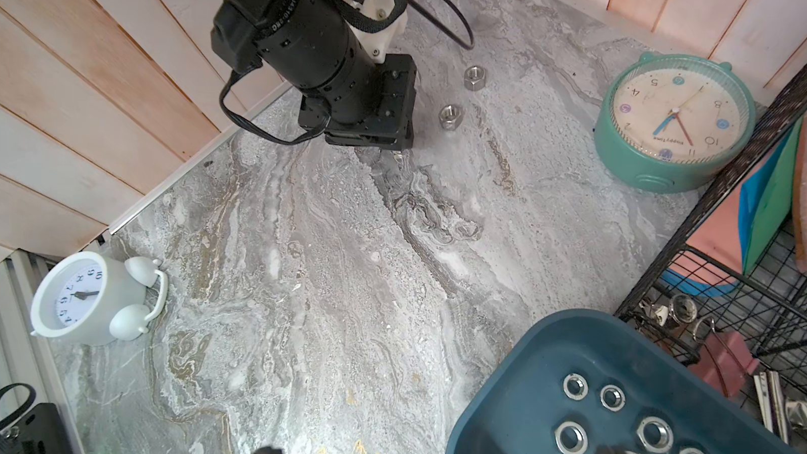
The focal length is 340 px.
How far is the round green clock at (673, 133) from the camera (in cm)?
31.1
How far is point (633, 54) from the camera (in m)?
0.39
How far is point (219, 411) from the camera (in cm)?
31.8
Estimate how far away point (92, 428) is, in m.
0.33
